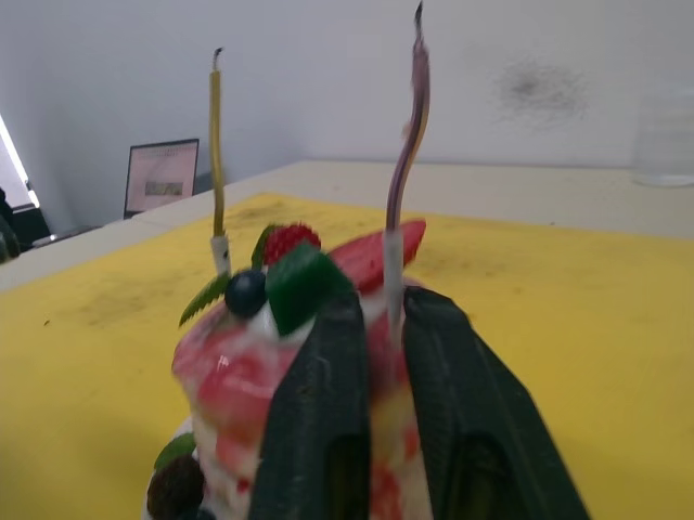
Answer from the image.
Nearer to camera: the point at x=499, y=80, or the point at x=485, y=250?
The point at x=485, y=250
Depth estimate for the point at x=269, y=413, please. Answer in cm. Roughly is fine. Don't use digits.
Six centimetres
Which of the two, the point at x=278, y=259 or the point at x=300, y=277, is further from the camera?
The point at x=278, y=259
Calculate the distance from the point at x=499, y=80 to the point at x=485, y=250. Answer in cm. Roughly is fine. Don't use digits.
Thirty-two centimetres
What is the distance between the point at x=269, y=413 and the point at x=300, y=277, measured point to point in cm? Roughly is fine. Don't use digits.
Four centimetres
